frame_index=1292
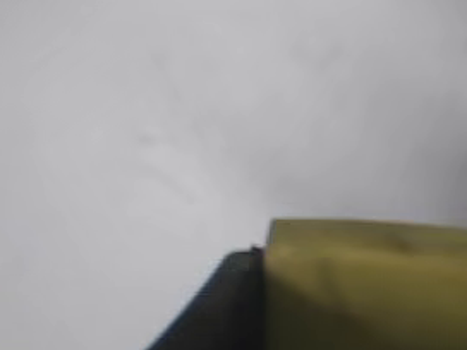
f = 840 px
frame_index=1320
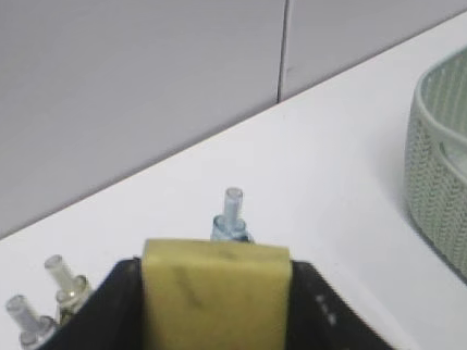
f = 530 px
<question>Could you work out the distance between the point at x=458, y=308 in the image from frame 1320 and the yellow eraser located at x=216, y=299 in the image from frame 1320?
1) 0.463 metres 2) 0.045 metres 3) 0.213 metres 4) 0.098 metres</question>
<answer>3)</answer>
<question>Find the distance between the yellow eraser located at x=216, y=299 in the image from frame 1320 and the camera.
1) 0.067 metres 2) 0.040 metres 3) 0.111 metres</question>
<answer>3)</answer>
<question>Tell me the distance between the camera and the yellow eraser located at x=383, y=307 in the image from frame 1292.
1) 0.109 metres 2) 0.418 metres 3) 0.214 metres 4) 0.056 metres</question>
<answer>1)</answer>
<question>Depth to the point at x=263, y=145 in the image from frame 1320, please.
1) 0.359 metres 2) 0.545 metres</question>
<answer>1)</answer>
